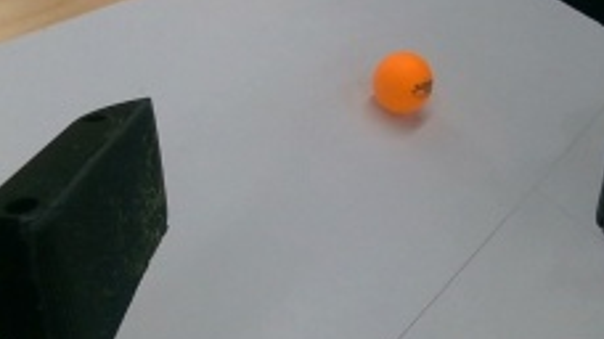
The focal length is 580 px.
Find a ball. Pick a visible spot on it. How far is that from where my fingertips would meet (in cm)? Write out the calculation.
Where the fingertips would meet: at (372, 157), depth ≈ 10.8 cm
Ball: at (401, 80), depth ≈ 36.6 cm
Forward = object depth - fingertip depth = 36.6 - 10.8 = 25.8 cm
Right of the fingertips ≈ 3.0 cm
Down from the fingertips ≈ -6.0 cm
Distance = sqrt(forward^2 + right^2 + down^2) = sqrt(25.8^2 + 3.0^2 + (-6.0)^2) = 26.7 cm
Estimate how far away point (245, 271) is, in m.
0.290
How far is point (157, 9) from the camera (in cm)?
41.2
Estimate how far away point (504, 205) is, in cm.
36.0
